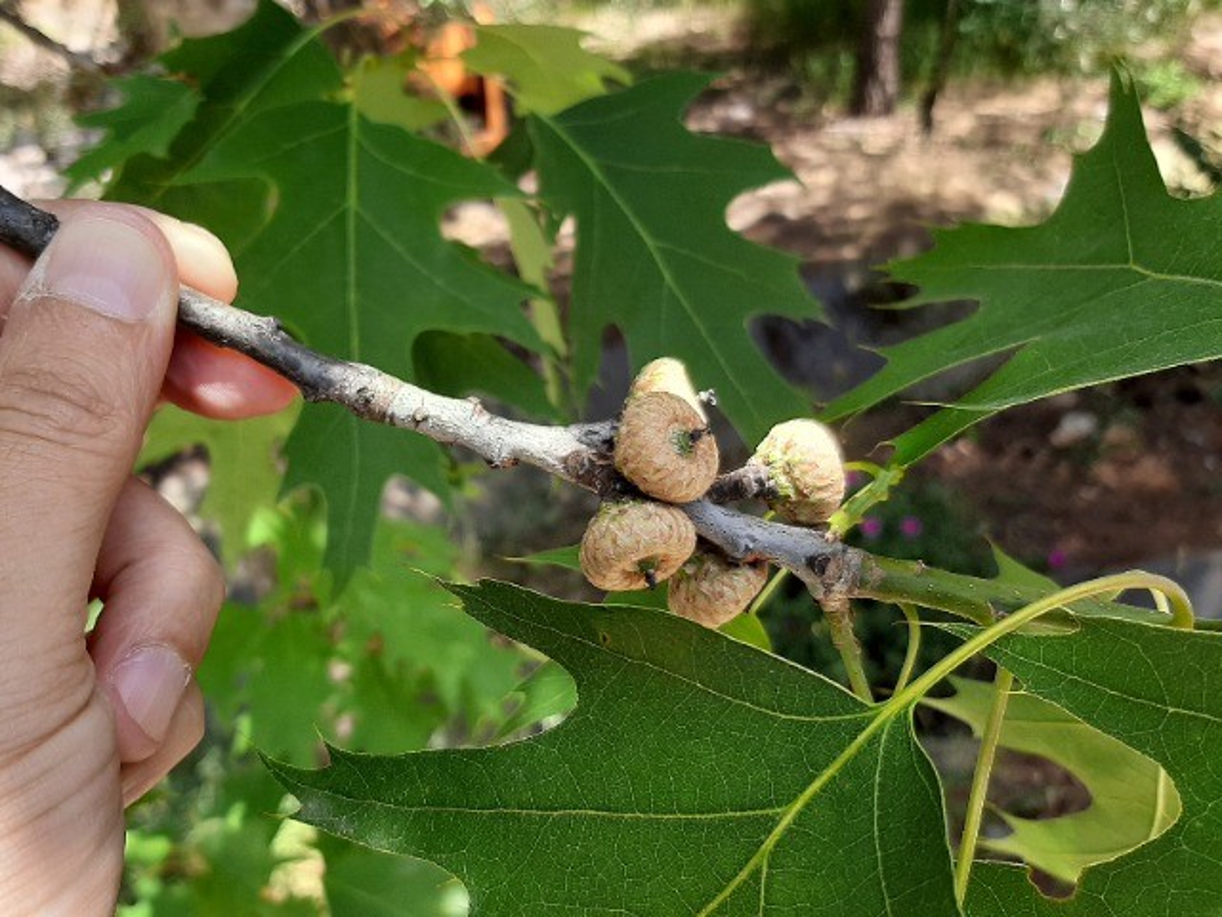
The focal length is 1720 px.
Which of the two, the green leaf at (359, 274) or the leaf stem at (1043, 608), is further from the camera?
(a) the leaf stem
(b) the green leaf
b
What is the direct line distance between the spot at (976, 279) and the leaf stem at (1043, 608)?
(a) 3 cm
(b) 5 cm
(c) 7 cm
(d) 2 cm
c
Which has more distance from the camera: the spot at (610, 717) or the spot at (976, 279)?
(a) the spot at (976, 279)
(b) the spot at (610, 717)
a
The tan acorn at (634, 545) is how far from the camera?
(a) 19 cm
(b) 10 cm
a
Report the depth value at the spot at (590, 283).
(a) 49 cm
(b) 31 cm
b
